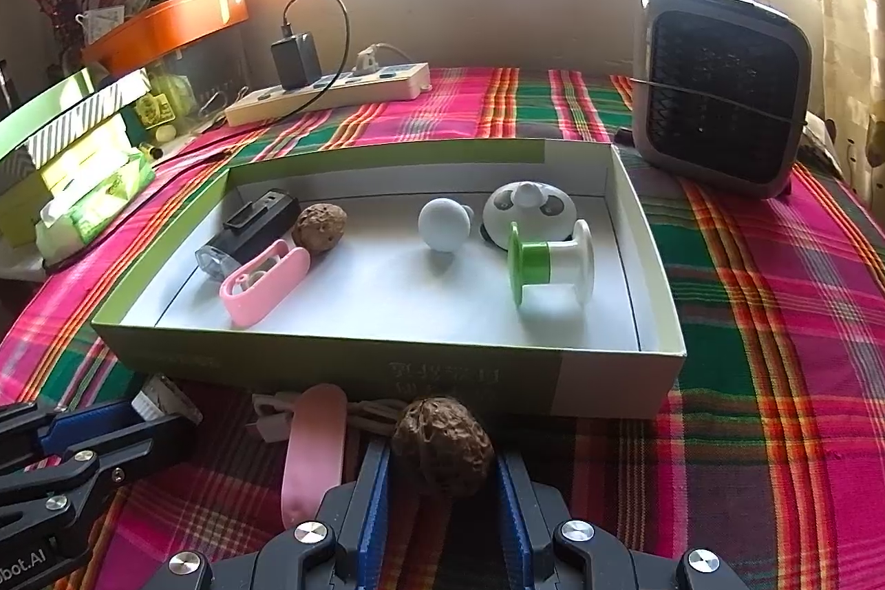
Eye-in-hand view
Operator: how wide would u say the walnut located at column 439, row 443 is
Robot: 2.9 centimetres
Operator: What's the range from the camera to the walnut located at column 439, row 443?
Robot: 10.6 centimetres
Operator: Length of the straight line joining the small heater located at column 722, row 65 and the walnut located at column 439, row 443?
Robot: 25.3 centimetres
